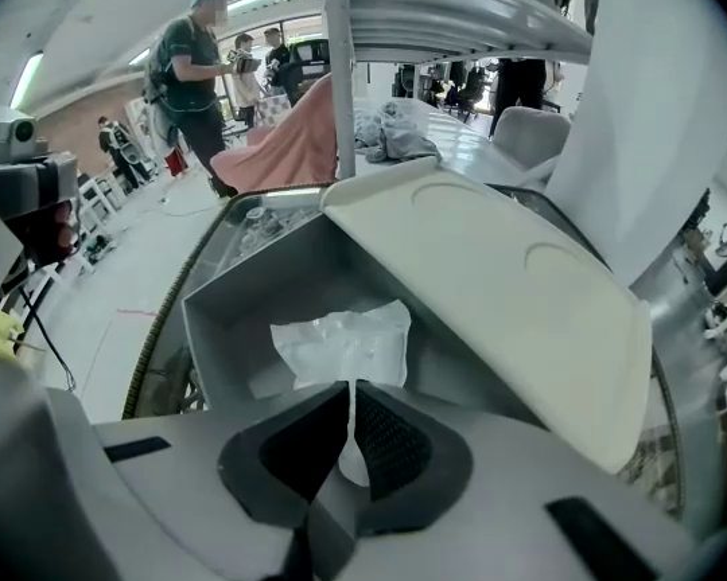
Where in the image can you see the pink cloth?
column 294, row 139
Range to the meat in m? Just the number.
no meat in view
Estimate the real-world distance between the point at column 331, row 246 and the point at column 279, row 116. (Unit: m) Just the number.
2.307
lid visible? Yes or no?
yes
